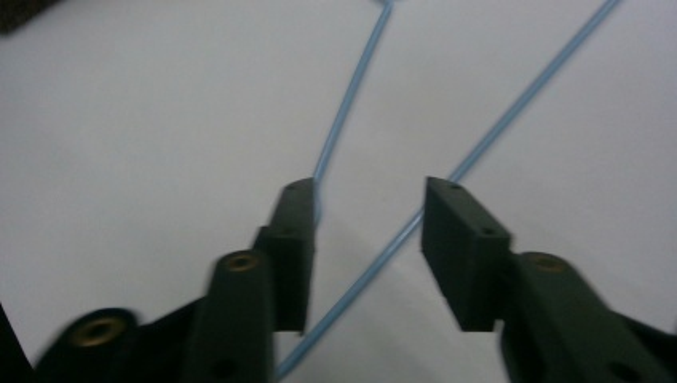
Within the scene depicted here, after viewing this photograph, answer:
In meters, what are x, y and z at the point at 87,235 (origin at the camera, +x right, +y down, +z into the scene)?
(-0.132, 0.023, 0.182)

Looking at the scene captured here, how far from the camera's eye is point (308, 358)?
0.483 feet

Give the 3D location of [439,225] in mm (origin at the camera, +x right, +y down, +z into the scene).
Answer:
(25, 9, 86)

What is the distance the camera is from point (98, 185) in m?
0.192

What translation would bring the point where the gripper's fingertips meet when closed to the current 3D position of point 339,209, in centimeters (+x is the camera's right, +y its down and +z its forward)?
(-0.8, 0.3, 5.9)

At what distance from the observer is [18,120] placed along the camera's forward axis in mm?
216

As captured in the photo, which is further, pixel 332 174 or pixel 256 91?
pixel 256 91

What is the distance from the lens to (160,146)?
7.76 inches

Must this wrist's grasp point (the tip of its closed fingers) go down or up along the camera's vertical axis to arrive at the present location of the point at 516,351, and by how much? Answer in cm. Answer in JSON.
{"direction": "down", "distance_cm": 2.4}

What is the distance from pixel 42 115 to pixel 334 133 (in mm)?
186

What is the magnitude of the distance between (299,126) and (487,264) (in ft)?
0.460

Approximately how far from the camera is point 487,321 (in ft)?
0.246

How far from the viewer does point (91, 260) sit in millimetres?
176

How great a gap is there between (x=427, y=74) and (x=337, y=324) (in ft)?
0.462

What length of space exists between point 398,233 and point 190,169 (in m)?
0.116

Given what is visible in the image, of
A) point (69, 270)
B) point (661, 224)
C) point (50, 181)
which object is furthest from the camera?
point (50, 181)

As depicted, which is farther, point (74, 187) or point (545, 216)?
point (74, 187)

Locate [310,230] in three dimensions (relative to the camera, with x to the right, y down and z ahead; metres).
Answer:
(-0.006, 0.009, 0.077)

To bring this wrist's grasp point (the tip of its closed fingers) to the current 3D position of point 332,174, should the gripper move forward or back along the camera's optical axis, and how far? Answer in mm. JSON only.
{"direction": "forward", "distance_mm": 66}

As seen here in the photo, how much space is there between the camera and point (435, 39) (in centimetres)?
20.3

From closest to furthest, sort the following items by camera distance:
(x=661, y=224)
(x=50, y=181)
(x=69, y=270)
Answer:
(x=661, y=224) < (x=69, y=270) < (x=50, y=181)

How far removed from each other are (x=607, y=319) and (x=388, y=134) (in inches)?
5.49

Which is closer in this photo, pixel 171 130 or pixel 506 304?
pixel 506 304

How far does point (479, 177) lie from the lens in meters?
0.168

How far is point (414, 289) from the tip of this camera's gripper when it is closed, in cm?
6.0

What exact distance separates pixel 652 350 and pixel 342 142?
5.76 inches

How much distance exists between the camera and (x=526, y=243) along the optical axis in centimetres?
15.5
